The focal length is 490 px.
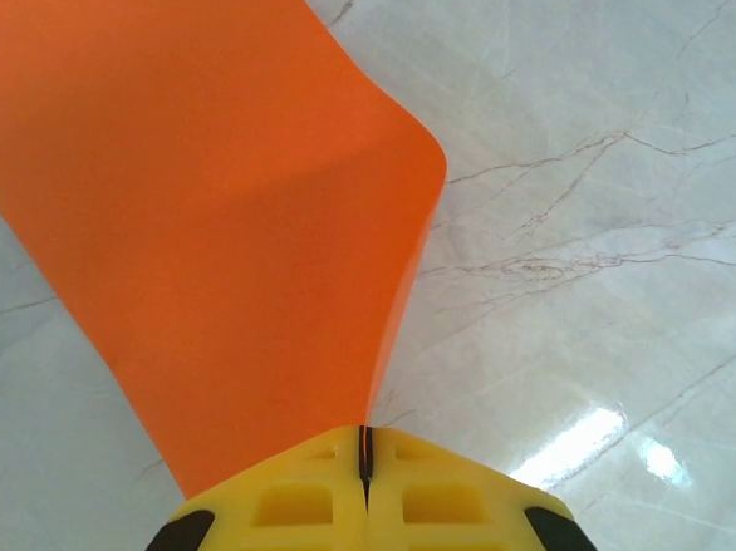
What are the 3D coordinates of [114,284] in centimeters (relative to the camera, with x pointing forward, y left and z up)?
(12.3, 6.4, -0.2)

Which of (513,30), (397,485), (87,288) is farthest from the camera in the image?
(513,30)

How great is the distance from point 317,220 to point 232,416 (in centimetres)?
5.3

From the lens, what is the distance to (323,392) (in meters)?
0.124

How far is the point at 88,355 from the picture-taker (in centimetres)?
12.4

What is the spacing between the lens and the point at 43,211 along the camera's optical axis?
12.4 centimetres

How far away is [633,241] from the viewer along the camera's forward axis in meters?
0.141

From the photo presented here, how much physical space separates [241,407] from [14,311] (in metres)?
0.063

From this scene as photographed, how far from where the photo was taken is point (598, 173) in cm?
14.2

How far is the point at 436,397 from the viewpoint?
130 millimetres

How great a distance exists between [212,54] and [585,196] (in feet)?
0.364

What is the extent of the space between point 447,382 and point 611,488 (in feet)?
0.171

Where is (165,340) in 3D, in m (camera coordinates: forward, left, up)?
(0.122, 0.050, -0.016)

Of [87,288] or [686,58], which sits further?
[686,58]

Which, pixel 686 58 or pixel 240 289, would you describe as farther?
pixel 686 58

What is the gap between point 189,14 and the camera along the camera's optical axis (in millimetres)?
132

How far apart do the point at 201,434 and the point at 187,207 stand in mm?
57

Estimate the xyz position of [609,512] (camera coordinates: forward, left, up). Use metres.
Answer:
(0.131, -0.064, -0.063)

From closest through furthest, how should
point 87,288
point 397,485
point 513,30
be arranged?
point 397,485
point 87,288
point 513,30

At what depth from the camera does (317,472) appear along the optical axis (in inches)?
2.84

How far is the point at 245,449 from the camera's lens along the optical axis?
0.396 ft

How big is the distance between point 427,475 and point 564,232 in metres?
0.092

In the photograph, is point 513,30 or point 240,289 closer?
point 240,289
